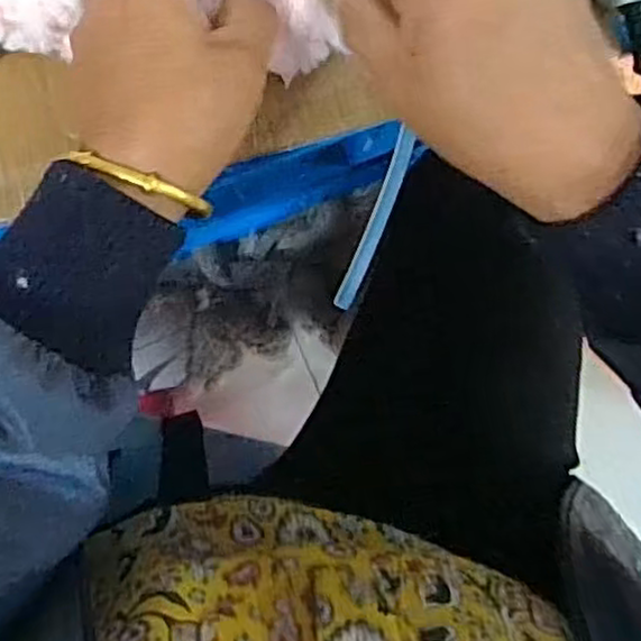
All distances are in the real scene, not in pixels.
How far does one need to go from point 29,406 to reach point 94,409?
2.3cm

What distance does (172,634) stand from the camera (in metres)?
0.290

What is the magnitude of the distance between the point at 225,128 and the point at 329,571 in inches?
6.90

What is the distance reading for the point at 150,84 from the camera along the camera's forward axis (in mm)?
262

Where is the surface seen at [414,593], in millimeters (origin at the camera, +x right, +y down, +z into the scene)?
(32, 94, 314)

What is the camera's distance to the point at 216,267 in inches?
33.03

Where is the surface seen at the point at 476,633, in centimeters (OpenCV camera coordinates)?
(5.0, 10.1, 29.7)

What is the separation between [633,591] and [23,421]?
234 mm

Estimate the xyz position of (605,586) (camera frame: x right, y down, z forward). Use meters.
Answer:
(0.105, 0.094, 0.333)

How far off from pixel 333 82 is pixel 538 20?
12.4 centimetres

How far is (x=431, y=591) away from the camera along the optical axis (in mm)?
315

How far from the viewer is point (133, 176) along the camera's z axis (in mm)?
267

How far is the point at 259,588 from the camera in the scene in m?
0.323

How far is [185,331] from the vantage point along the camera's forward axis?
85.3cm

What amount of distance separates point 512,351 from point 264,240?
383 millimetres

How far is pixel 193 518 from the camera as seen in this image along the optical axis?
382mm

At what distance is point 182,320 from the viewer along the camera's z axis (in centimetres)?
84.9
